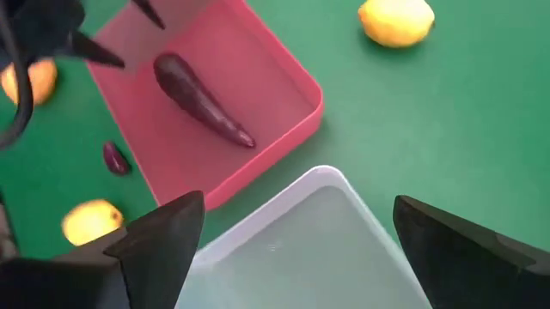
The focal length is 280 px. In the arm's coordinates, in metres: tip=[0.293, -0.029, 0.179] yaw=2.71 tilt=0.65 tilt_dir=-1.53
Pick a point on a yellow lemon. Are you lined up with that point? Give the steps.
Yellow lemon: pixel (94, 219)
Where the gripper would land if lowered straight down: (345, 210)
Error right in the picture: about -0.267 m
Error up in the picture: about -0.010 m
Picture right, in the arm's axes = (cos(yaw), sin(yaw)) = (cos(2.71), sin(2.71)) = (-0.908, 0.418)
Picture up, in the arm's axes = (-sin(yaw), cos(yaw)) = (-0.418, -0.908)
Move = error right * picture right + error up * picture up = -0.267 * (-0.908, 0.418) + (-0.010) * (-0.418, -0.908) = (0.247, -0.103) m
New position = tip + move = (0.293, -0.029) + (0.247, -0.103) = (0.540, -0.132) m
Length of the move = sqrt(0.247^2 + (-0.103)^2) = 0.268 m
Lined up (within 0.02 m)? 0.268 >= 0.02, so no
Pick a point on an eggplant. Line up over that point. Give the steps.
Eggplant: pixel (180, 84)
Where the gripper would land if lowered straight down: (345, 210)
Error right in the picture: about -0.172 m
Error up in the picture: about 0.142 m
Picture right, in the arm's axes = (cos(yaw), sin(yaw)) = (cos(2.71), sin(2.71)) = (-0.908, 0.418)
Picture up, in the arm's axes = (-sin(yaw), cos(yaw)) = (-0.418, -0.908)
Move = error right * picture right + error up * picture up = -0.172 * (-0.908, 0.418) + 0.142 * (-0.418, -0.908) = (0.097, -0.201) m
New position = tip + move = (0.293, -0.029) + (0.097, -0.201) = (0.390, -0.230) m
Length of the move = sqrt(0.097^2 + (-0.201)^2) = 0.223 m
Lined up to begin with (within 0.02 m)? 0.223 >= 0.02, so no
